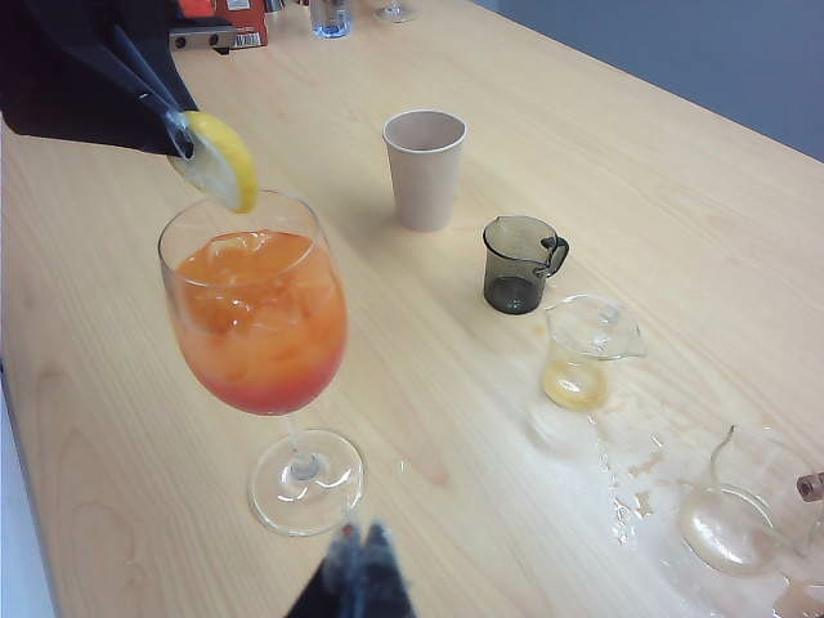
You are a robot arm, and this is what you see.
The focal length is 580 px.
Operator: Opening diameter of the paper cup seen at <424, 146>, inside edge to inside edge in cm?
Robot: 7 cm
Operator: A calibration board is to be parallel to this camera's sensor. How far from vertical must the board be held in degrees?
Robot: 45 degrees
